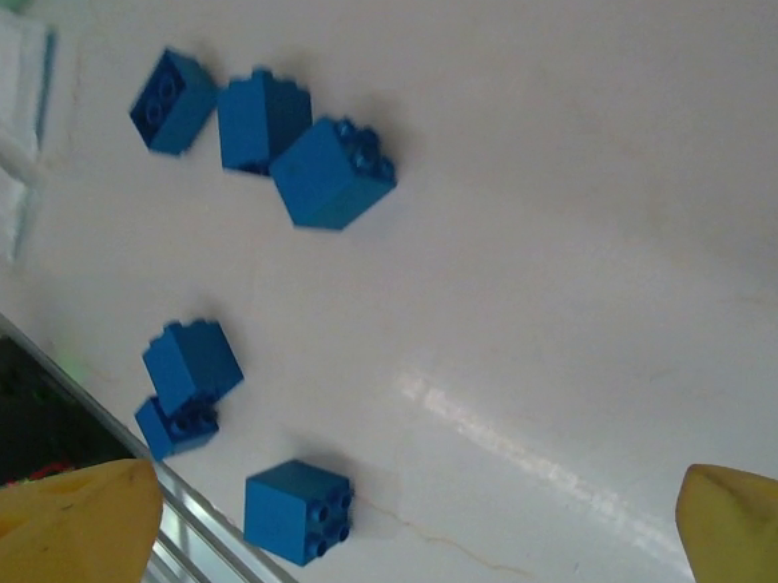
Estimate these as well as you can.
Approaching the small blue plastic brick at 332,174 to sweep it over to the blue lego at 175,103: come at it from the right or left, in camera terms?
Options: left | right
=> right
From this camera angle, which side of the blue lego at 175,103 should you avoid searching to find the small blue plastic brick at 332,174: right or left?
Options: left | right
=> left
